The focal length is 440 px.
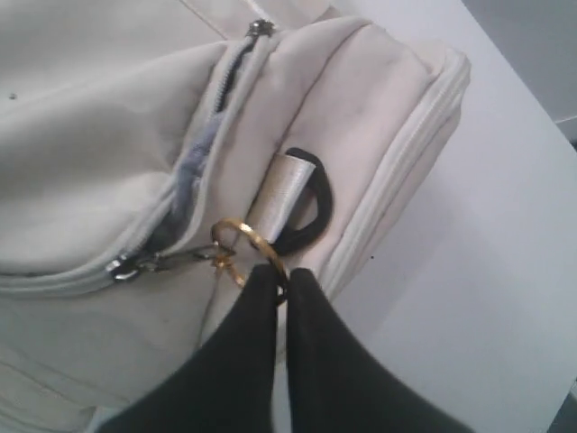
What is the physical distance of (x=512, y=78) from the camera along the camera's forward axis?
49.1cm

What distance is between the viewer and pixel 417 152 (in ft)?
0.556

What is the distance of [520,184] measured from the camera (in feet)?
1.565

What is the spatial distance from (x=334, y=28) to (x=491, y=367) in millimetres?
391

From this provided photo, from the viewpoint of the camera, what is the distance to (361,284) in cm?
40.1

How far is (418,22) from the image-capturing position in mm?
454

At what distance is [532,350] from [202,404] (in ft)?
1.601

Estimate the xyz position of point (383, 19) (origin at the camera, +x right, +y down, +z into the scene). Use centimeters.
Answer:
(9.3, -17.6, 43.8)

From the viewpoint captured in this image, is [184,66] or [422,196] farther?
[422,196]

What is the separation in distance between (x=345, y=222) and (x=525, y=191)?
1.226ft

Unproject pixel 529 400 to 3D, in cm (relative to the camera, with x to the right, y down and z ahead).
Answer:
(24.1, 20.2, 44.8)

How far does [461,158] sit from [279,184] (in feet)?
1.078

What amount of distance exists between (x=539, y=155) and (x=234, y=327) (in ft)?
1.639

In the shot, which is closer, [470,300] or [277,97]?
[277,97]

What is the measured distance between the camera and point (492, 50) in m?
0.485

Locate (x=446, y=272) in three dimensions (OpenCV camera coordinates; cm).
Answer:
(15.3, 7.2, 43.3)

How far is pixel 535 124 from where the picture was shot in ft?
1.622

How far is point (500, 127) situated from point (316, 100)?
1.190 feet

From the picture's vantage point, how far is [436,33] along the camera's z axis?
1.512 feet

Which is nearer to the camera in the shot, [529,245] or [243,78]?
[243,78]

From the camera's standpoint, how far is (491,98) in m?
0.477
